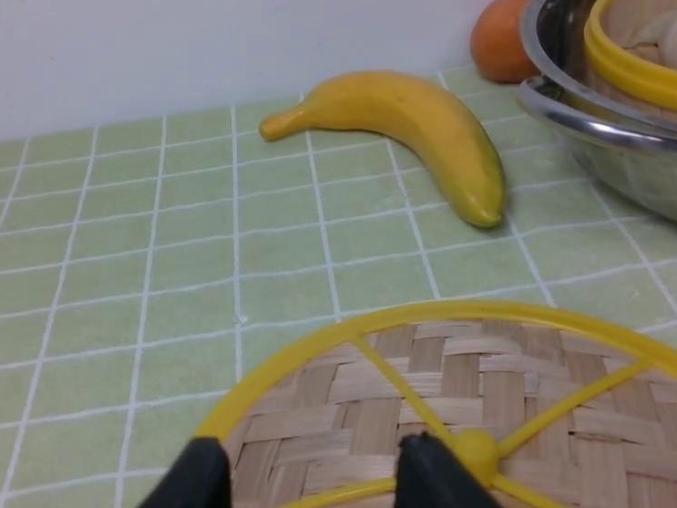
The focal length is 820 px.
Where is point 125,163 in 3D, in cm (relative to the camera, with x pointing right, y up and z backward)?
(-13.0, 5.5, -50.0)

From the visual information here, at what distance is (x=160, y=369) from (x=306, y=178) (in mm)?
160

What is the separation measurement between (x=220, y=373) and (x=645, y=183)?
209 mm

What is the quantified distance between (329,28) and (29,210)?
0.726ft

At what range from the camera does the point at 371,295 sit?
1.243 feet

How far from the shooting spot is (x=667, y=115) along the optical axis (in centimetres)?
37.8

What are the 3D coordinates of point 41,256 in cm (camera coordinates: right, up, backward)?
(-15.6, -0.1, -42.7)

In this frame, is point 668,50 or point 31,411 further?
point 668,50

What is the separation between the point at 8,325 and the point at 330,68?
0.28 meters

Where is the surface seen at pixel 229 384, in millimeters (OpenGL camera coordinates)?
(-46, -55, -340)

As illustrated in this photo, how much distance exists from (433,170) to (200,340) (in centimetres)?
16.0

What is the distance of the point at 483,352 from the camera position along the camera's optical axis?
320 mm

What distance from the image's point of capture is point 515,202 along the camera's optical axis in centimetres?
42.7

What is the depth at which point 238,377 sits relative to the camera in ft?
1.13

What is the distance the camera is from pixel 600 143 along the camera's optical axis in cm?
36.6

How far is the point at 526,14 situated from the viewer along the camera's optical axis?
17.27 inches

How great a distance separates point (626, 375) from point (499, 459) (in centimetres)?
6.7

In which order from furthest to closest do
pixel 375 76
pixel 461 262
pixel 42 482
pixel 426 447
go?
pixel 375 76 > pixel 461 262 > pixel 42 482 > pixel 426 447

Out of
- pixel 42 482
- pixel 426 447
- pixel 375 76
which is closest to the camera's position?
pixel 426 447

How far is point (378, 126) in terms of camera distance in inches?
19.26

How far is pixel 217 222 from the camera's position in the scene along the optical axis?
0.44 meters

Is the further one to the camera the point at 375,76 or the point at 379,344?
the point at 375,76
